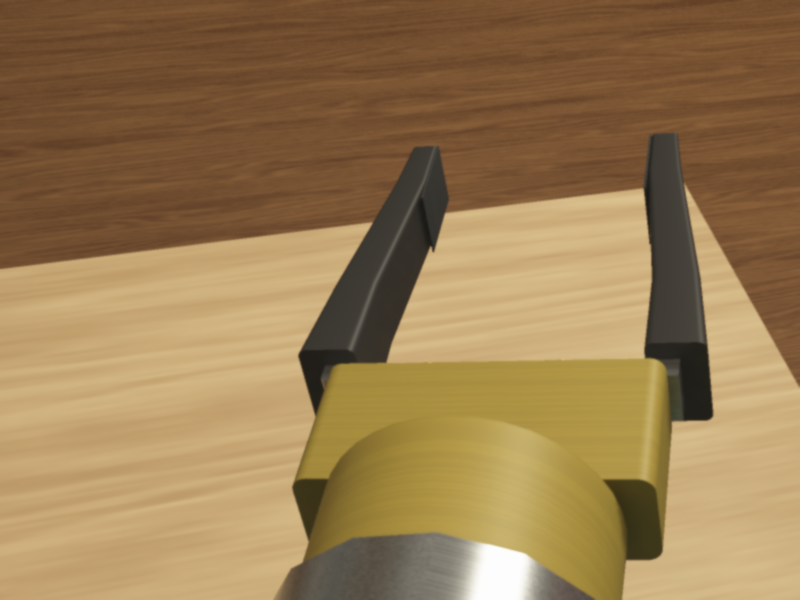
### For the surface at (200,307) and the surface at (567,493), how much farther from the camera is the first? Reply in plain English.
It's 43.3 centimetres deeper.

### What depth would a depth sensor at the camera report for the surface at (316,271)? Reply in plain English.
Roughly 79.1 centimetres.

### Depth of the surface at (211,20) from the viewer? Reply in plain English.
The surface at (211,20) sits about 228.6 centimetres away.

### How much distance separates the camera from the surface at (500,527)? Reply in plain English.
Maybe 31.6 centimetres.

### Estimate the camera's range to the surface at (605,460). Reply in plain English.
That's 35.3 centimetres.

### Looking at this photo, what's the depth of the surface at (486,494)? Reply in plain English.
It's 32.2 centimetres away.

